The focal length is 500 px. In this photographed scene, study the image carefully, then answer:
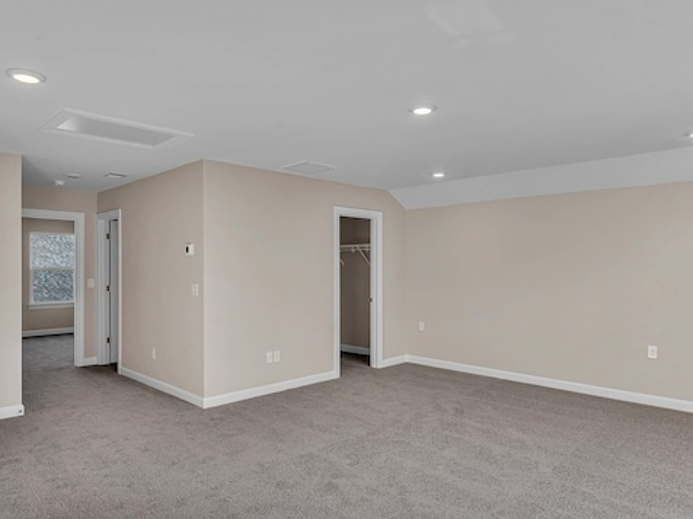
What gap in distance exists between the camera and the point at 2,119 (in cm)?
357

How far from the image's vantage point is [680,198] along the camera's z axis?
4.63 meters

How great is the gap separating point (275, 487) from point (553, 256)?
3.95 m

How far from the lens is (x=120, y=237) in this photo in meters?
6.21

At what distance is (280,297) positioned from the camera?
5447 millimetres

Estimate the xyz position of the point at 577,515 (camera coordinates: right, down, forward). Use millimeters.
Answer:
(1266, 1405, 2691)

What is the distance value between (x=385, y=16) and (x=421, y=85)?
2.72ft

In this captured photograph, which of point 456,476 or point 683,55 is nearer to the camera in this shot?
point 683,55

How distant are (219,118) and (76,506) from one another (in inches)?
100

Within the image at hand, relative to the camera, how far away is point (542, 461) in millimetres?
3433

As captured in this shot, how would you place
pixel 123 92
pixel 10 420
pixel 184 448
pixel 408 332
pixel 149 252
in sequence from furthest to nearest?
1. pixel 408 332
2. pixel 149 252
3. pixel 10 420
4. pixel 184 448
5. pixel 123 92

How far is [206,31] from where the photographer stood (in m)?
2.20

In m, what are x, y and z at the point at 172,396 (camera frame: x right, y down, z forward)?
(-1.80, 1.42, 5.22)

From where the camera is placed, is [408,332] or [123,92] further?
[408,332]

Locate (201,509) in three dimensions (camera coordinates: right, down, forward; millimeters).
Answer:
(-808, 1400, 2806)

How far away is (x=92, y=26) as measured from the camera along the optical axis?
2.17m

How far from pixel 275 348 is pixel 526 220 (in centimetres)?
319

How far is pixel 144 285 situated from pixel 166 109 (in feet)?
9.81

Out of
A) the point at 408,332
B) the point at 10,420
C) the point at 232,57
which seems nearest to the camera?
the point at 232,57

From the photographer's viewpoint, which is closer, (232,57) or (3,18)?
(3,18)

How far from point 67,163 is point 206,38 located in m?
3.43

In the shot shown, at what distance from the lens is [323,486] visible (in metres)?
3.09

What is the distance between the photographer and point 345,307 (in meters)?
7.87
